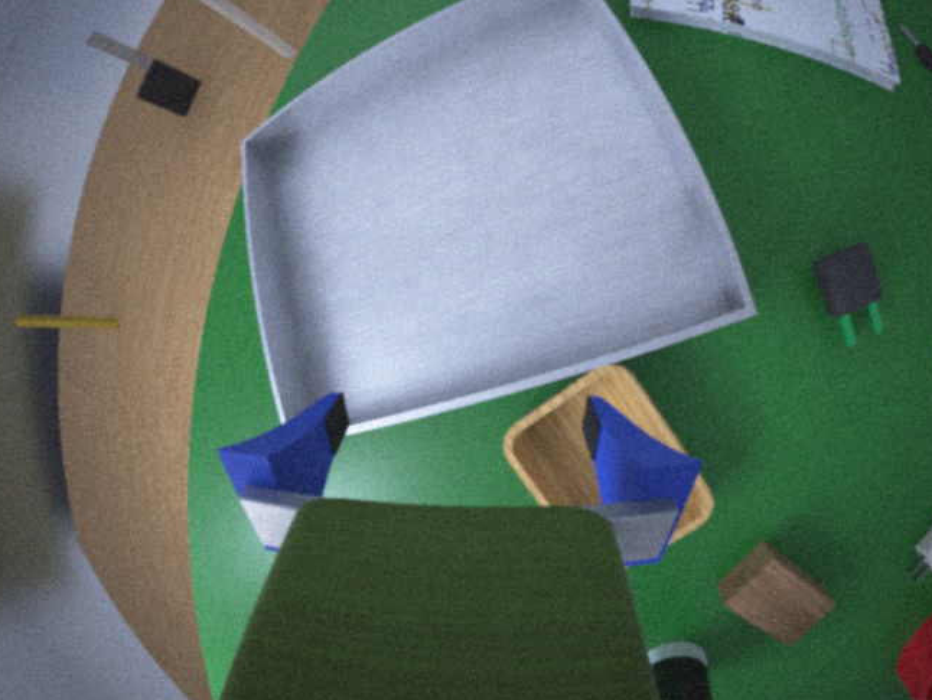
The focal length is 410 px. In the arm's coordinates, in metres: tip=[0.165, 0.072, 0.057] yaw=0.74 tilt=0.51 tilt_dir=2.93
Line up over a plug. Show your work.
Plug: at (850, 287)
Going straight down, the gripper lands at: (502, 393)
Offset right in the picture: about 0.187 m
Offset up in the picture: about 0.053 m
Picture right, in the arm's axes = (cos(yaw), sin(yaw)) = (cos(0.74), sin(0.74)) = (0.738, 0.674)
Picture up, in the arm's axes = (-sin(yaw), cos(yaw)) = (-0.674, 0.738)
Move = offset right * picture right + offset up * picture up = 0.187 * (0.738, 0.674) + 0.053 * (-0.674, 0.738) = (0.102, 0.165) m
New position = tip + move = (0.165, 0.072) + (0.102, 0.165) = (0.267, 0.237) m
Length of the move = sqrt(0.102^2 + 0.165^2) = 0.194 m
Lined up before the move (within 0.02 m)? 0.194 >= 0.02, so no
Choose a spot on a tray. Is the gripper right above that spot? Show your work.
Tray: at (564, 451)
Going straight down, the gripper lands at: (502, 393)
Offset right in the picture: about 0.029 m
Offset up in the picture: about -0.037 m
Picture right, in the arm's axes = (cos(yaw), sin(yaw)) = (cos(0.74), sin(0.74)) = (0.738, 0.674)
Picture up, in the arm's axes = (-sin(yaw), cos(yaw)) = (-0.674, 0.738)
Move = offset right * picture right + offset up * picture up = 0.029 * (0.738, 0.674) + (-0.037) * (-0.674, 0.738) = (0.046, -0.008) m
New position = tip + move = (0.165, 0.072) + (0.046, -0.008) = (0.211, 0.064) m
Length of the move = sqrt(0.046^2 + (-0.008)^2) = 0.047 m
Lined up (within 0.02 m)? 0.047 >= 0.02, so no
